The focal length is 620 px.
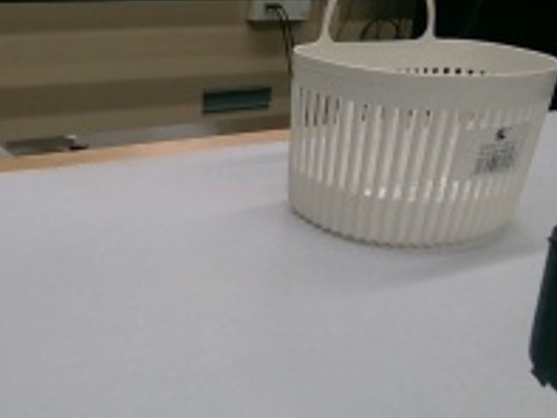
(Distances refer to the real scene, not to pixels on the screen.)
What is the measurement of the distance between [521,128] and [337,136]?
0.10 metres

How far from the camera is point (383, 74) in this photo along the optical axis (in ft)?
1.06

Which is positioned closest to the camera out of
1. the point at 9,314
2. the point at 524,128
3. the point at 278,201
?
the point at 9,314

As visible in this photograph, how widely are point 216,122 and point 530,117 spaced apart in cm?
139.5

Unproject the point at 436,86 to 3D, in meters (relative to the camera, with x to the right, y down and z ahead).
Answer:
(0.078, -0.062, 0.328)

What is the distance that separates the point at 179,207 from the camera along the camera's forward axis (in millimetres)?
399

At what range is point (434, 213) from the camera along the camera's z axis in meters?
0.36

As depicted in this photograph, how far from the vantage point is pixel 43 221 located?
358mm

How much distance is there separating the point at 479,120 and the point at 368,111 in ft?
0.19

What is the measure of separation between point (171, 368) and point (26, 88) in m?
1.32

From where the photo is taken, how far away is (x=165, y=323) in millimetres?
275

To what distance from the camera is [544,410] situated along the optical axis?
0.819 ft

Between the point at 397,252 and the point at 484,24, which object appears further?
the point at 484,24

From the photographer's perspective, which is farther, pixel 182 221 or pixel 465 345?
pixel 182 221

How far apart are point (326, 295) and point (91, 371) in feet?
0.41

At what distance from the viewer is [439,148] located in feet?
1.13

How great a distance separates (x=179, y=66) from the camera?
5.168ft

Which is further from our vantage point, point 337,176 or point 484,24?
point 484,24

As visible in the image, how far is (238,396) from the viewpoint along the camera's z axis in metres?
0.23

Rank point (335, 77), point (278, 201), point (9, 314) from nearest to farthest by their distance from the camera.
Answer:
point (9, 314), point (335, 77), point (278, 201)

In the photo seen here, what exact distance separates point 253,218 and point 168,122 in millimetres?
1296

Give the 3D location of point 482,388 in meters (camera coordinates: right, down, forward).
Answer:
(0.079, 0.071, 0.258)

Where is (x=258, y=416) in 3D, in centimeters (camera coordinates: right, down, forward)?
(-0.8, 7.6, 22.6)
